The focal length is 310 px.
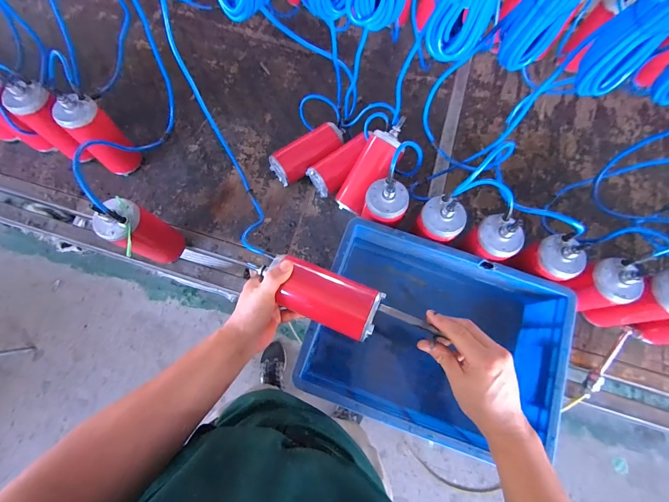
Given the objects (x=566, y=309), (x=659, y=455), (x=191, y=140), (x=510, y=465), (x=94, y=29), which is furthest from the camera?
(x=659, y=455)

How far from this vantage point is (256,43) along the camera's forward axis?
35.07 inches

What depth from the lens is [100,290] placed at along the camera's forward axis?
139.4 centimetres

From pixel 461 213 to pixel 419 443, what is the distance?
1.112m

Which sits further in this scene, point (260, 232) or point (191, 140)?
point (191, 140)

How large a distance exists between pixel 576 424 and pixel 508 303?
1.081 m

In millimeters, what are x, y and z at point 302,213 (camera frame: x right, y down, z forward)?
(-73, -87, 710)

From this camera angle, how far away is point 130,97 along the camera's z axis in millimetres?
801

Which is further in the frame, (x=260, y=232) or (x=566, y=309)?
(x=260, y=232)

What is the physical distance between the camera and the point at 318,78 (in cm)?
84.7

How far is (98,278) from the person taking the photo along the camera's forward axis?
143.9 centimetres

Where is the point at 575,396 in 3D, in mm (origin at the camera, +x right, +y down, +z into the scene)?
(467, 282, 595)

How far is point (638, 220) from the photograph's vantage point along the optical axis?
59.9 centimetres

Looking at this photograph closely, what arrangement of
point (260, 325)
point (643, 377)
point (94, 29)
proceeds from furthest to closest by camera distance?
1. point (94, 29)
2. point (643, 377)
3. point (260, 325)

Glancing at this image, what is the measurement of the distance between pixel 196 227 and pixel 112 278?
1041 mm

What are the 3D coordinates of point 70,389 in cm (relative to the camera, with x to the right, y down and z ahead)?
(-110.0, 57.9, 127.9)

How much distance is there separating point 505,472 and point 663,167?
84.8cm

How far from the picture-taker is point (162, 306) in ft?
4.502

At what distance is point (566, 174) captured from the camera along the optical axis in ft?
2.455

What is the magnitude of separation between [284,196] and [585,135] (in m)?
0.783

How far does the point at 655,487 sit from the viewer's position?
1.198 metres

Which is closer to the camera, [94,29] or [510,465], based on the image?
[510,465]

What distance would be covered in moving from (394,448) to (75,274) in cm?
161.4
